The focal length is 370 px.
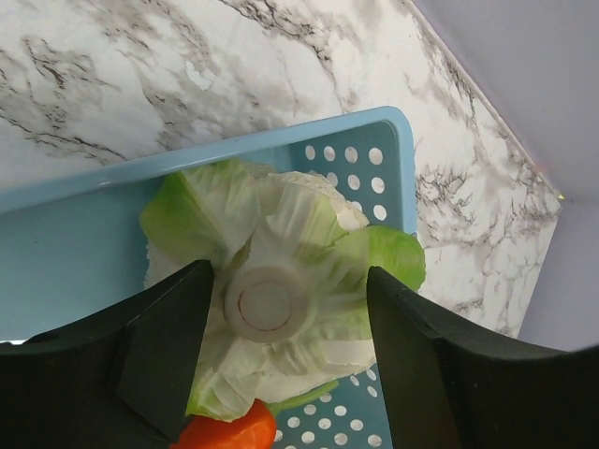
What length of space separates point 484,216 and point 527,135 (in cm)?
11.1

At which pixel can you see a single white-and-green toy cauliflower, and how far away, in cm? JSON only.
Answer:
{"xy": [281, 215], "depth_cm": 14.2}

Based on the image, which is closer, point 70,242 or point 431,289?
point 70,242

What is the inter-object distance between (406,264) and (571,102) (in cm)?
30.5

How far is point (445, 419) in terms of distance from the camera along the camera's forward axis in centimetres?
6.8

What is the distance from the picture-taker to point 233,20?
0.631 feet

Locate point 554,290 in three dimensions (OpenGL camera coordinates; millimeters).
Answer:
(402, -98, -578)

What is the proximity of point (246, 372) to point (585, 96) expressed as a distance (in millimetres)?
377

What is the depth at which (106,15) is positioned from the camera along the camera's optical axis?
0.517 ft

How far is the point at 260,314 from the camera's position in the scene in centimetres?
13.7

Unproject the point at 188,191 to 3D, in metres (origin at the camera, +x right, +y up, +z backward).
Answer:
(-0.043, 0.014, -0.138)

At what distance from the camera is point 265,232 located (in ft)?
0.460

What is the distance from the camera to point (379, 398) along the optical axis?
10.01 inches

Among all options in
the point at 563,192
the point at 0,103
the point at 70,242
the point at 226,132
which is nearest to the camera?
the point at 0,103

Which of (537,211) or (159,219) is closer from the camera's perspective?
(159,219)

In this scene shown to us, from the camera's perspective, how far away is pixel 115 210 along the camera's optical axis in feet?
0.568

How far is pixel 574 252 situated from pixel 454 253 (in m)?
0.325

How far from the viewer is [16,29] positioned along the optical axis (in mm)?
141
